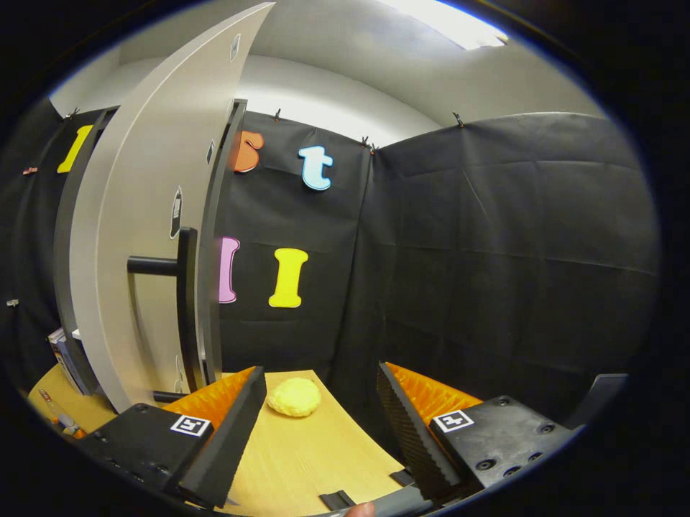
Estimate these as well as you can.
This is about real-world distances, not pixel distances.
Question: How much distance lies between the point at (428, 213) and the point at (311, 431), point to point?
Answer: My estimate is 91.3cm.

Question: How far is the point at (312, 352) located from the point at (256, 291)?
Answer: I get 48.5cm.

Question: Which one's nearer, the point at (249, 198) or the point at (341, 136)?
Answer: Going with the point at (249, 198).

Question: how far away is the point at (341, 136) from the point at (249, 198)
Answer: I'd say 64.0cm.

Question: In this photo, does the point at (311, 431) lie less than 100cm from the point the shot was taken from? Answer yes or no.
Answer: Yes.

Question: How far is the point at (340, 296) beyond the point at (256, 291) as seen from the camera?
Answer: Looks like 21.7cm.

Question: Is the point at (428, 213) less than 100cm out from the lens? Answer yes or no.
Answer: Yes.

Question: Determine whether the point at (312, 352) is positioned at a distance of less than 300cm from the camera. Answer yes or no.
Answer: Yes.

